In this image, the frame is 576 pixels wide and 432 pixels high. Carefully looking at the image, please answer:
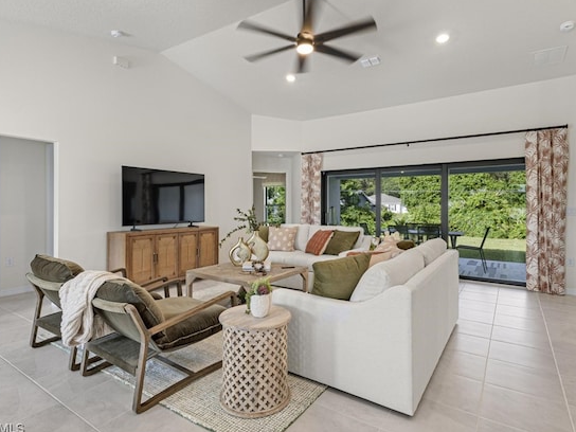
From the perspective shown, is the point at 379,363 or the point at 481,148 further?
the point at 481,148

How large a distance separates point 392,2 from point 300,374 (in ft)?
12.0

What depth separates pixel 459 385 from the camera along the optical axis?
230cm

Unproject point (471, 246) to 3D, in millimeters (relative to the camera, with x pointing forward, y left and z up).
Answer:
(5541, -3082, -504)

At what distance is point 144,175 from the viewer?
4776 millimetres

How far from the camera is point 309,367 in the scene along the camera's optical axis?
2294 mm

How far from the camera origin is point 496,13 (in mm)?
3494

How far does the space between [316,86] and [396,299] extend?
441cm

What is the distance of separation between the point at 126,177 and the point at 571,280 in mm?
6463

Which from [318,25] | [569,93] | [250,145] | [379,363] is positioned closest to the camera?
[379,363]

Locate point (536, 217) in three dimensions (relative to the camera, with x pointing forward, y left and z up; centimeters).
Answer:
(482, -363, -2)

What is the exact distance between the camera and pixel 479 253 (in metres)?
5.51

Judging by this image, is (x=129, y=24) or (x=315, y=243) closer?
(x=129, y=24)

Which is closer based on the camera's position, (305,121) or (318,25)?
(318,25)

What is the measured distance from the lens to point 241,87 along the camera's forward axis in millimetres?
5753

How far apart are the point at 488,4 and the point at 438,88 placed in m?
1.88

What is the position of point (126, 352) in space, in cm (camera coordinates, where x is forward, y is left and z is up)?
(222, 108, -91)

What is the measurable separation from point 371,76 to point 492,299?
3.60m

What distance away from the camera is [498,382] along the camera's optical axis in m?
2.35

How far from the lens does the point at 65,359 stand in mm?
2694

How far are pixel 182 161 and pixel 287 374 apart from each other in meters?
4.25

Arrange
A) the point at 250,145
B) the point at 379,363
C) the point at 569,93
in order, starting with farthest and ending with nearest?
the point at 250,145 → the point at 569,93 → the point at 379,363

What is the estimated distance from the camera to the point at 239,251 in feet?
12.8
